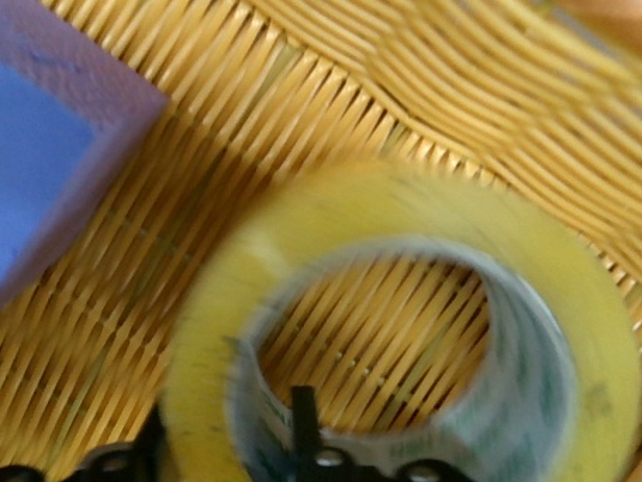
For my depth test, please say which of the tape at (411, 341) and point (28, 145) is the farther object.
the tape at (411, 341)
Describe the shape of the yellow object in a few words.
A thick round ring
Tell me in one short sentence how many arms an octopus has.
An octopus has eight arms.
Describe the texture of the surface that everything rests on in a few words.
Woven, ridged wicker strands
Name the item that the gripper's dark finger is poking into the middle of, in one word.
Tape
